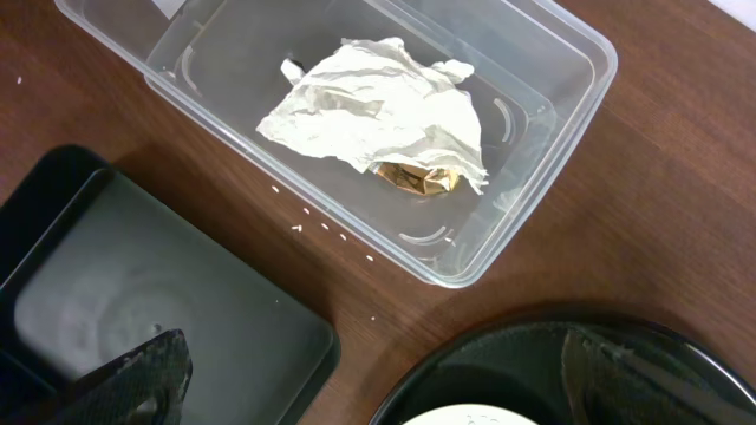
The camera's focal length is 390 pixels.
With respect to the gripper tips, the lateral displacement of the white tissue is 0.4 cm to the left.
In the photo, the gold wrapper scrap is found to the right of the gripper.
Seen from the wrist camera, the white tissue sits off the gripper axis vertically, at 1.4 cm up.
